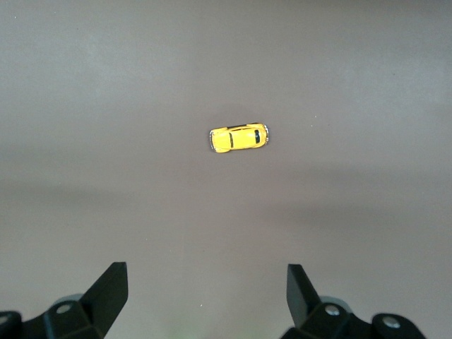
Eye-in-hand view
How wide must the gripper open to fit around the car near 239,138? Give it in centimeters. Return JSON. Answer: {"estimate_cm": 4.3}
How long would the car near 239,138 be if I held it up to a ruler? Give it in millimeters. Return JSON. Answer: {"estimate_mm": 114}
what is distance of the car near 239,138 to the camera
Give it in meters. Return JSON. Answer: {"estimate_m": 0.514}
